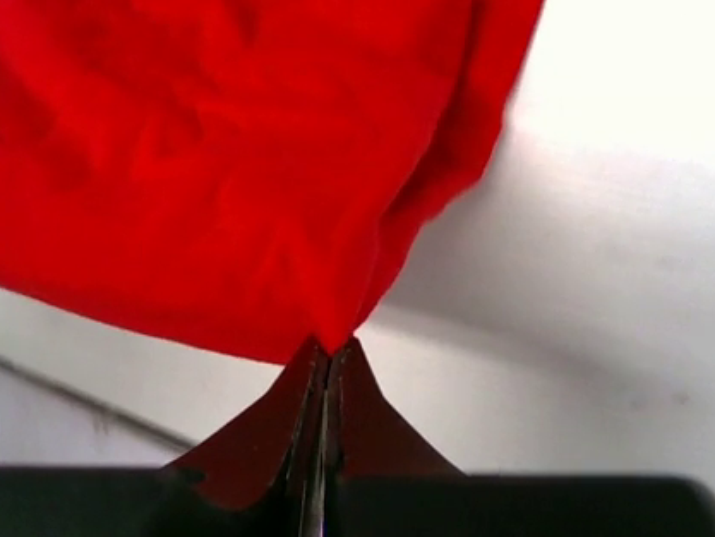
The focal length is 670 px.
From where the picture was taken, the point at (597,361) is about 262 mm away.
Of the point at (431,362) and the point at (645,141), the one with the larger depth is the point at (431,362).
Measured from the camera, the point at (455,376) is 291 mm away.
The point at (558,436) appears at a camera distance of 276 mm.
The point at (707,337) is at a depth of 242 mm.
The depth of the point at (630,213) is 245 mm.
